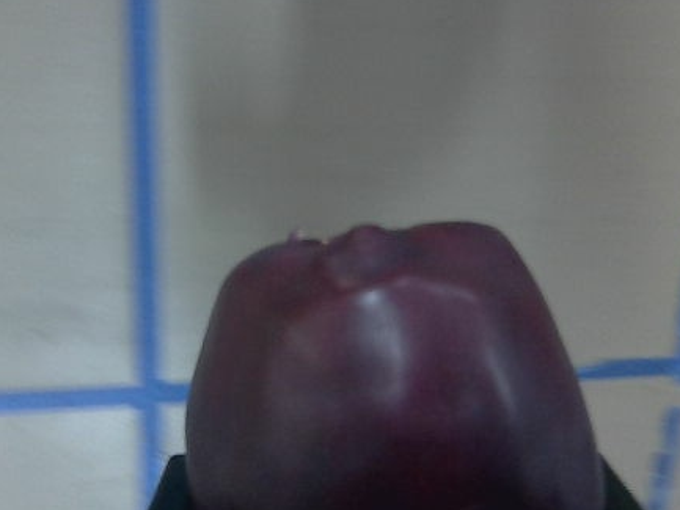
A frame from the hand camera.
Who's closer to the camera, pixel 465,432 or pixel 388,123?
pixel 465,432
Is it pixel 228,375 or pixel 175,214 that's closer to the camera?
pixel 228,375
What's the distance from my viewpoint to pixel 63,413? [centimetres] No need to be exact. Number only.
30
Determine the distance from pixel 228,375 to pixel 465,432. [centimetres] No need to be exact. Number only.
6
Compute the depth of pixel 376,281 in camera coordinates. [centimetres] No need to be exact. Number only.
17
